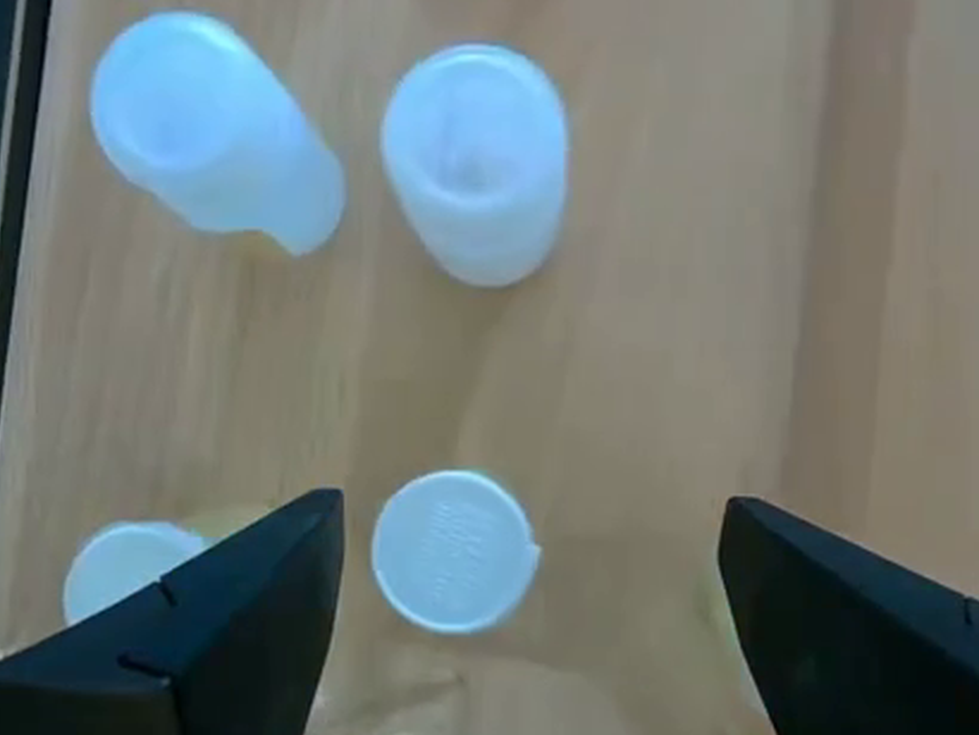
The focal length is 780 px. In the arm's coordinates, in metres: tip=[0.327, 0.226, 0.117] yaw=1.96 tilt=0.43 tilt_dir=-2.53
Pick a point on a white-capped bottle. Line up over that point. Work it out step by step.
White-capped bottle: at (211, 141)
Going straight down, the gripper lands at: (538, 518)
Offset right in the picture ~ -0.056 m
Offset up in the picture ~ 0.065 m
Picture right, in the arm's axes = (cos(yaw), sin(yaw)) = (cos(1.96), sin(1.96)) = (-0.379, 0.925)
Picture up, in the arm's axes = (-sin(yaw), cos(yaw)) = (-0.925, -0.379)
Move = offset right * picture right + offset up * picture up = -0.056 * (-0.379, 0.925) + 0.065 * (-0.925, -0.379) = (-0.039, -0.076) m
Goal = tip + move = (0.327, 0.226) + (-0.039, -0.076) = (0.288, 0.150) m
Distance to move = sqrt((-0.039)**2 + (-0.076)**2) = 0.085 m
Lined up before moving (within 0.02 m)? 0.085 >= 0.02, so no
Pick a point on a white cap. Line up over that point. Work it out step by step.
White cap: at (454, 552)
Going straight down, the gripper lands at: (538, 518)
Offset right in the picture ~ -0.014 m
Offset up in the picture ~ -0.005 m
Picture right, in the arm's axes = (cos(yaw), sin(yaw)) = (cos(1.96), sin(1.96)) = (-0.379, 0.925)
Picture up, in the arm's axes = (-sin(yaw), cos(yaw)) = (-0.925, -0.379)
Move = offset right * picture right + offset up * picture up = -0.014 * (-0.379, 0.925) + (-0.005) * (-0.925, -0.379) = (0.010, -0.011) m
Goal = tip + move = (0.327, 0.226) + (0.010, -0.011) = (0.337, 0.215) m
Distance to move = sqrt(0.010**2 + (-0.011)**2) = 0.015 m
Lined up before moving (within 0.02 m)? 0.015 < 0.02, so yes
